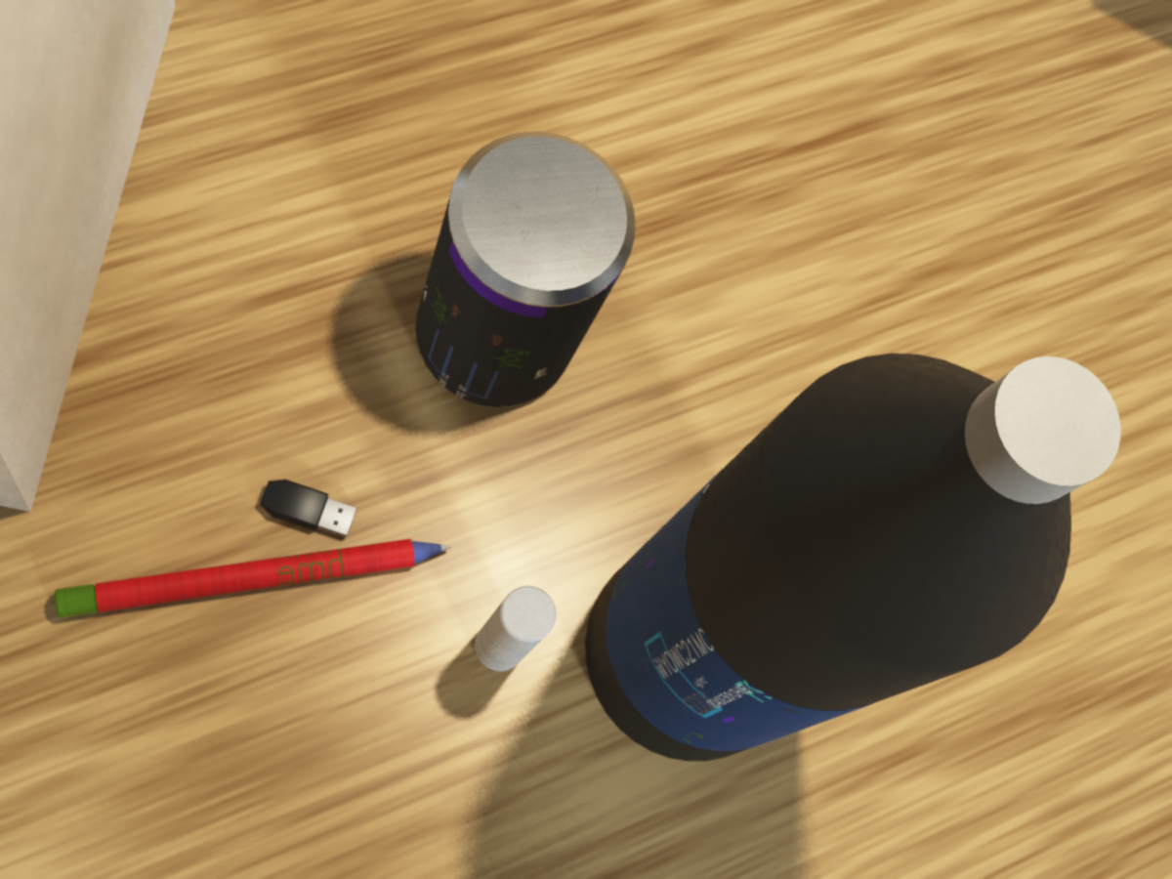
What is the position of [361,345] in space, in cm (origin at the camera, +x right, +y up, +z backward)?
(-9.2, 3.8, -65.7)

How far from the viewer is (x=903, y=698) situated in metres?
0.660

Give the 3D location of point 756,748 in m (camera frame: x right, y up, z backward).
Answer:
(0.068, -0.123, -0.641)

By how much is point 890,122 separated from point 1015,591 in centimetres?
38.7

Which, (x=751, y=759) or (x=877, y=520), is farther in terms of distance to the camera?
(x=751, y=759)

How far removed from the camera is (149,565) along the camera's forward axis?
0.614 m

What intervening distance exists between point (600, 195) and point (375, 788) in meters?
0.237

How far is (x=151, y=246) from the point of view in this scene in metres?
0.651

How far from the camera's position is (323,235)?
2.190ft

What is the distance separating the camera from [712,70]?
0.728 meters

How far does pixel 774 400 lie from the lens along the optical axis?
68.7cm

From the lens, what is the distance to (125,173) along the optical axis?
0.654m

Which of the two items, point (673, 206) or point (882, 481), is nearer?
point (882, 481)

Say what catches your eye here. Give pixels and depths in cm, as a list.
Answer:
- can [522,267]: 54.8 cm
- cylinder [515,628]: 56.5 cm

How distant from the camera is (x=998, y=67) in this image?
76.0 cm

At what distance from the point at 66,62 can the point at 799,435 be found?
264 millimetres

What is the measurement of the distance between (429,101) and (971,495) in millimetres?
392

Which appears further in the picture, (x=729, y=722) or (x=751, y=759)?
(x=751, y=759)
